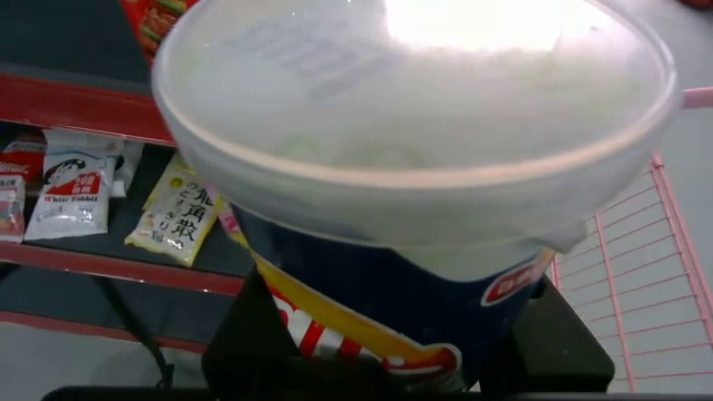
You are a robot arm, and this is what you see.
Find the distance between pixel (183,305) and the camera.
Pixel (183,305) sits about 0.991 metres away.

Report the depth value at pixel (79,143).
Around 0.698 metres.

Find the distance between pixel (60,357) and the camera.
Maybe 0.980 metres.

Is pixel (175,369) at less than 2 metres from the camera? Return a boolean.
true

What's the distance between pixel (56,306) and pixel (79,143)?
About 0.548 metres, straight-line.

